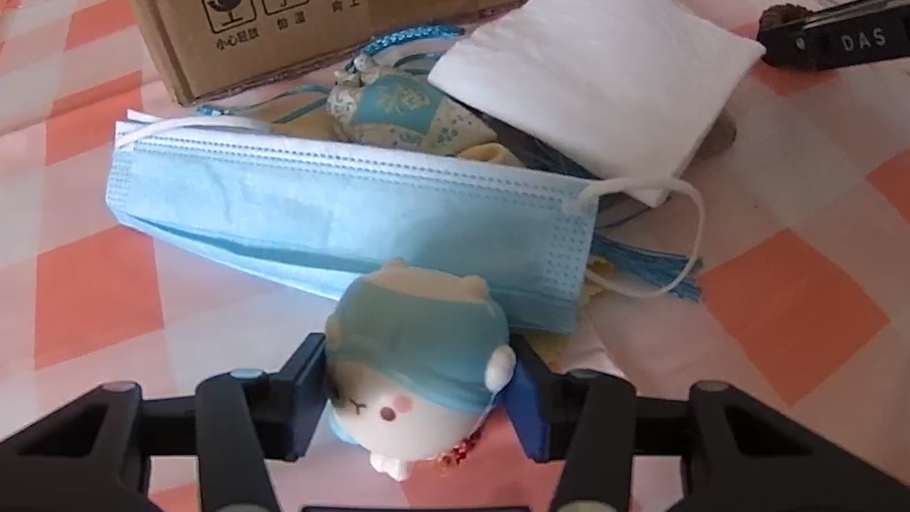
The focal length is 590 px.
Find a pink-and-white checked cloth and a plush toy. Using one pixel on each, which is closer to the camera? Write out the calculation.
Pink-and-white checked cloth: at (874, 281), depth ≈ 16.6 cm
Plush toy: at (419, 355), depth ≈ 12.2 cm
Comparison: 12.2 < 16.6
Closer to the camera: plush toy
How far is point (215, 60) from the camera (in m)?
0.24
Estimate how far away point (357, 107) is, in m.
0.21
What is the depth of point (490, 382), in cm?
12.2
